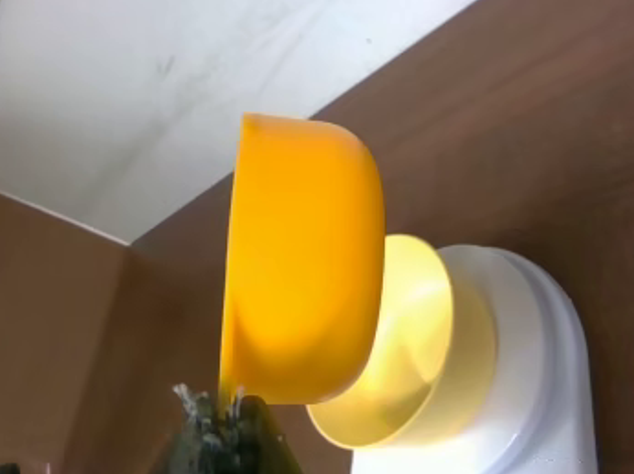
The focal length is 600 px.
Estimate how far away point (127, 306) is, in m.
1.000
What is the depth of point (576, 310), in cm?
32.1
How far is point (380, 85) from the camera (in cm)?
59.9
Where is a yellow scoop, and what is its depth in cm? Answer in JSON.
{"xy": [303, 280], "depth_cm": 10.1}
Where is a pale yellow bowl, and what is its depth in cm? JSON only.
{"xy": [429, 301], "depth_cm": 35.3}
